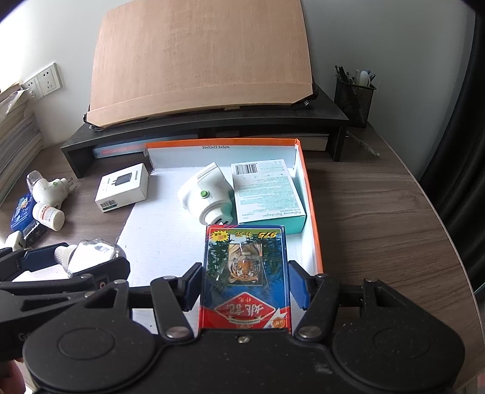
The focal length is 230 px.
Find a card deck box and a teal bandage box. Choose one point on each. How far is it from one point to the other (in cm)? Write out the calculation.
Card deck box: pixel (245, 275), depth ~ 13.2 cm
Teal bandage box: pixel (266, 190), depth ~ 25.0 cm
Offset in the image plane ~ 6.7 cm
Depth offset = 25.0 - 13.2 = 11.8 cm
Straight-line distance = sqrt(offset in the image plane**2 + depth offset**2) = sqrt(6.7**2 + 11.8**2) = 13.6 cm
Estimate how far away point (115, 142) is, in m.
0.369
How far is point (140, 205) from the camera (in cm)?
29.3
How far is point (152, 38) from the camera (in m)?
0.280
